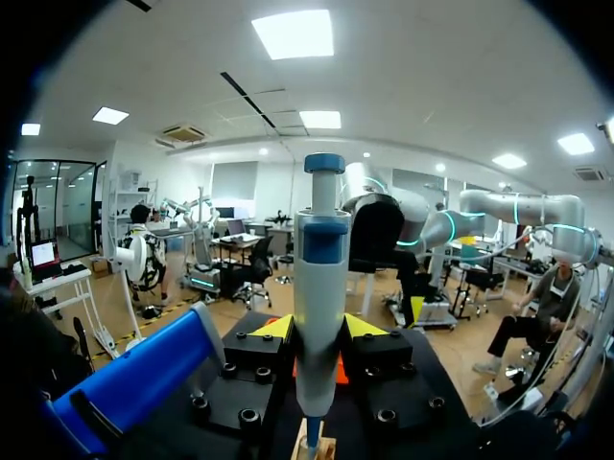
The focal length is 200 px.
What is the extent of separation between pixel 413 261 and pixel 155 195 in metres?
5.14

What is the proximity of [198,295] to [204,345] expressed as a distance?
2574 millimetres

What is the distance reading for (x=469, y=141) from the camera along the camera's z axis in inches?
92.83

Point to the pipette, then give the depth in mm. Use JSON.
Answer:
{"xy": [321, 288], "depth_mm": 85}

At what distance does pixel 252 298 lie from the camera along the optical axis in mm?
2353

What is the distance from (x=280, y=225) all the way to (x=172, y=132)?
3.14 m

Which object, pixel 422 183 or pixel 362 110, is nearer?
pixel 362 110

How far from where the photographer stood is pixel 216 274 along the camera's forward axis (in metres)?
2.37

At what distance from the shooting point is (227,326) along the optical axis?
5.796ft

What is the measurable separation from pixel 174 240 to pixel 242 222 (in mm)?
3001

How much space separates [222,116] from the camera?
8.265ft

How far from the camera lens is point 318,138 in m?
3.47

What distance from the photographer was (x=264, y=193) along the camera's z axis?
17.285 ft

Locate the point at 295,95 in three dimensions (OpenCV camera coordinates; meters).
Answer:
(-0.252, -1.795, 2.054)

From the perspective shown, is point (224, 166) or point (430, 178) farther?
point (224, 166)

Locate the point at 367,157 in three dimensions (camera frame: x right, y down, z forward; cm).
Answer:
(117.0, -186.9, 425.8)

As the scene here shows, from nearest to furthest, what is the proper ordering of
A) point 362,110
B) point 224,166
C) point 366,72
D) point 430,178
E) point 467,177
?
1. point 366,72
2. point 362,110
3. point 467,177
4. point 430,178
5. point 224,166

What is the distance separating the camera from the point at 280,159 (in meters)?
4.99
